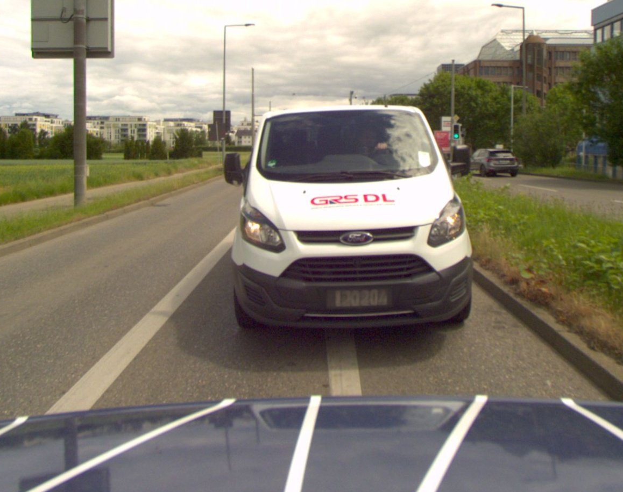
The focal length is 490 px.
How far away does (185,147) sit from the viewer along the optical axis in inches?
2701

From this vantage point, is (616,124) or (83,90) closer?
(83,90)

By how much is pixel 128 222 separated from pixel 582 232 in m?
9.33

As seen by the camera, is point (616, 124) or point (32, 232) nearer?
point (32, 232)

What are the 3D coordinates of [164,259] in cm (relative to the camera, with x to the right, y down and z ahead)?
(-227, 17, 773)

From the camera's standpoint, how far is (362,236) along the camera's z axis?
344cm

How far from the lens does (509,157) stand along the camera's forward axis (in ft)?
74.0

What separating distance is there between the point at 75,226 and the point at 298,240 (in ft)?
26.6

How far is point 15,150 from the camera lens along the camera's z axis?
6992 centimetres

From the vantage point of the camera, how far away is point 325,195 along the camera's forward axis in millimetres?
3828

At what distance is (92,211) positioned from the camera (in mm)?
11905

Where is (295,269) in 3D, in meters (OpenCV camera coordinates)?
(-0.11, 0.14, 3.41)

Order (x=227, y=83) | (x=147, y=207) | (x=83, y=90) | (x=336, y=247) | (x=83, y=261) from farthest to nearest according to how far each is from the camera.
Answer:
(x=227, y=83) > (x=147, y=207) > (x=83, y=90) > (x=83, y=261) > (x=336, y=247)

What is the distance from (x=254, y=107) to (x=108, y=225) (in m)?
48.0

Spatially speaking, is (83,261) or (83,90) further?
(83,90)

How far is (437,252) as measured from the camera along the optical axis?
11.8 ft

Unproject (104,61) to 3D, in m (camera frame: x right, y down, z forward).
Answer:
(-5.57, -4.93, 12.50)

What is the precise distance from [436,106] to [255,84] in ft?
106

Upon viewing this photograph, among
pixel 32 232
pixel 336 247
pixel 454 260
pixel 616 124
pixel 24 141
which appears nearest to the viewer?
pixel 336 247

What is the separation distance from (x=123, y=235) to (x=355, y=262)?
7.70 m

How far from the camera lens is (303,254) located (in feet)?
11.3

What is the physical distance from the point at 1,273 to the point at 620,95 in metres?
19.8

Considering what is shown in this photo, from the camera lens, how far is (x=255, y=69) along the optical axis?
55.4m
